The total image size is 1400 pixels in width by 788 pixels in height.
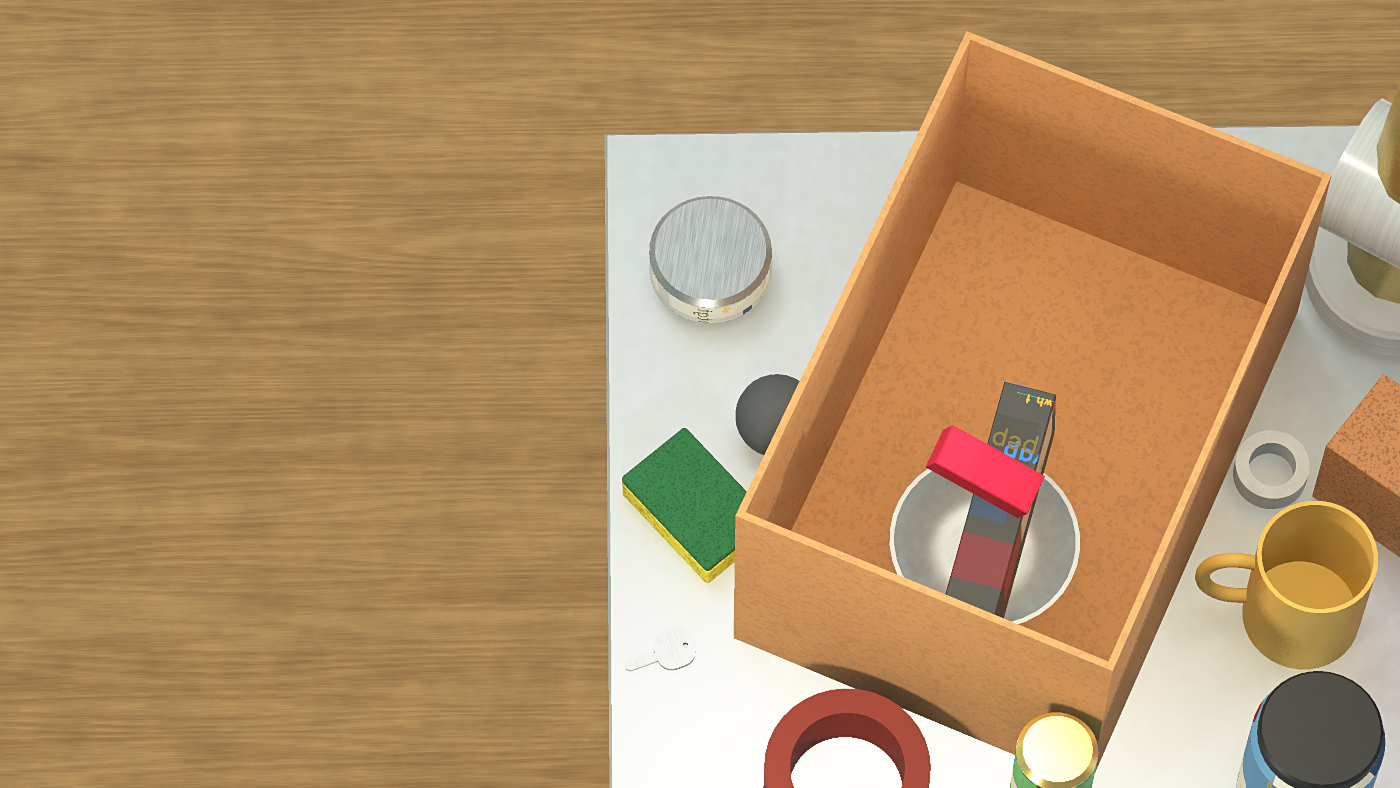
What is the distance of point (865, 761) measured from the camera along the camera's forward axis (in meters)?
3.610

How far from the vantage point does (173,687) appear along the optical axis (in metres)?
4.379

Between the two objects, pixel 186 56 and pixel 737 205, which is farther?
pixel 186 56

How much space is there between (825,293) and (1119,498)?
25.3 cm

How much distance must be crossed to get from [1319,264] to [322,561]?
1045 mm

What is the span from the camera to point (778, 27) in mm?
4618

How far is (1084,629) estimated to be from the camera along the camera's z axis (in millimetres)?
3644

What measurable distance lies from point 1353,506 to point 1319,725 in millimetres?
220

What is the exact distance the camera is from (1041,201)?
12.296 ft

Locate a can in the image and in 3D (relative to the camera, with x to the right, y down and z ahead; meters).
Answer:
[710, 259], at (0.007, -0.093, 3.718)

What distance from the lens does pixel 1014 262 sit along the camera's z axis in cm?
375.3

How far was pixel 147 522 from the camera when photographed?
443.6 centimetres

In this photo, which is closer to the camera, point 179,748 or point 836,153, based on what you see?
point 836,153

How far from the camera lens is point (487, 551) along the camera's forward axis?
4.426 meters

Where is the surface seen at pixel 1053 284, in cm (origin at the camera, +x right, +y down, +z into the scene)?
(24.6, -7.6, 374.6)

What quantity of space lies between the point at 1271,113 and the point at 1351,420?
1.010 m

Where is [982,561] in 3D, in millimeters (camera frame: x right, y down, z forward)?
(185, 110, 3530)

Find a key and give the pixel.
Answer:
(668, 652)
